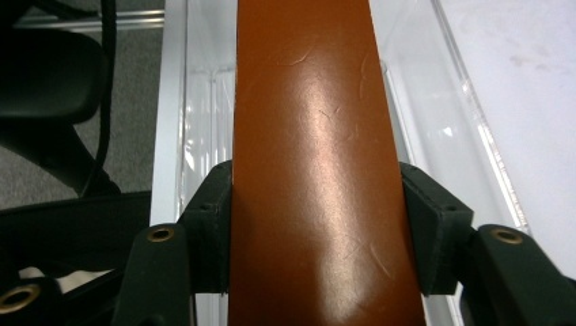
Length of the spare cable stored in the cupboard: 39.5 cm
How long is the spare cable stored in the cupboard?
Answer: The spare cable stored in the cupboard is 39.5 cm long.
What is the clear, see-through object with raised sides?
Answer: It looks like a clear plastic tray or bin.
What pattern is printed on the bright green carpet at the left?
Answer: The carpet at the left is grey, not bright green, and no printed pattern is plain to see on it.
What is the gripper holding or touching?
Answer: The gripper is holding a long, smooth brown object with a slightly shiny, scuffed surface.
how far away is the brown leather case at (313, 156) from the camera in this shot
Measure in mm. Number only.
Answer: 89
